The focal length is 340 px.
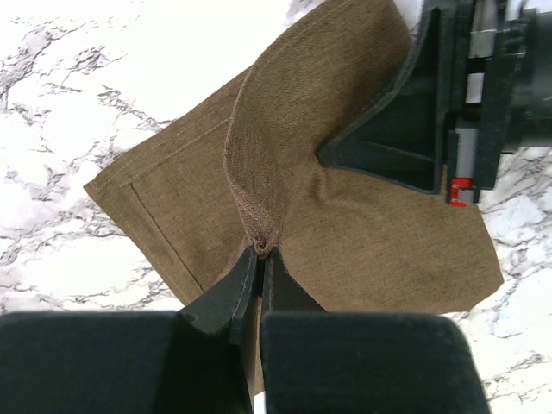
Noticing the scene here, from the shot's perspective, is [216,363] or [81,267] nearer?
[216,363]

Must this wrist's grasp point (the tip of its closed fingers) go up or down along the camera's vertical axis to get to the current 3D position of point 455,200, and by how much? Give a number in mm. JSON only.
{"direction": "up", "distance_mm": 24}

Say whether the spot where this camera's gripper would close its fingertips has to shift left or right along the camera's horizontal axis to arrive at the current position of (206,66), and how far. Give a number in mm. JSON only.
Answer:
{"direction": "left", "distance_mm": 42}

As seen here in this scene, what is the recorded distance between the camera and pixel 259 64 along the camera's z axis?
0.193 metres

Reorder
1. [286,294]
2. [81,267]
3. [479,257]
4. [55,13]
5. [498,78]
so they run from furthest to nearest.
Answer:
[81,267] > [479,257] > [55,13] > [498,78] > [286,294]

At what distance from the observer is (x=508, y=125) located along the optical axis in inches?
5.62

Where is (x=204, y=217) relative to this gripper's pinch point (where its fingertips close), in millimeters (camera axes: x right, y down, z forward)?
(-52, -14, 117)

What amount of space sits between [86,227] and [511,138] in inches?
11.46

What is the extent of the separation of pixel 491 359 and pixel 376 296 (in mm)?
139

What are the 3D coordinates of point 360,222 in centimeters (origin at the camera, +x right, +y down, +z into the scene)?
(6.2, 0.9, 25.7)

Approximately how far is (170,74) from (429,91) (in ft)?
0.548

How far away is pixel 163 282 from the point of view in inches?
11.35

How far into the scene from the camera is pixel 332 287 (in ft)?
0.881

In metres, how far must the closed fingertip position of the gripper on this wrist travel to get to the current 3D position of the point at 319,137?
0.109

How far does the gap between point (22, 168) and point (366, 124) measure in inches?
10.09

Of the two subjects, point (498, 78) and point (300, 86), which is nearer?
point (498, 78)

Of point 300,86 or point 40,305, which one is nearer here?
point 300,86

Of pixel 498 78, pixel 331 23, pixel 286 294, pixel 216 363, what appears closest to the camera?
pixel 216 363

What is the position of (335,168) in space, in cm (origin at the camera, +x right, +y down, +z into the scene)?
(3.8, -2.9, 23.0)

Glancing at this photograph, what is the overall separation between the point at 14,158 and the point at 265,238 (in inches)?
9.07

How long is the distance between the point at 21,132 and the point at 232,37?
0.563 feet

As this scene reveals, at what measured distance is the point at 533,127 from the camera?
14.0 centimetres

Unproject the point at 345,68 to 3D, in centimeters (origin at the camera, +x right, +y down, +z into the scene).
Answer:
(4.1, -8.8, 20.8)

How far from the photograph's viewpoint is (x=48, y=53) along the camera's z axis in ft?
0.751

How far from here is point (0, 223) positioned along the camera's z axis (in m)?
0.274

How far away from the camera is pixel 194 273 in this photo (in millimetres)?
282

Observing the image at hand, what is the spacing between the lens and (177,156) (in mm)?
250
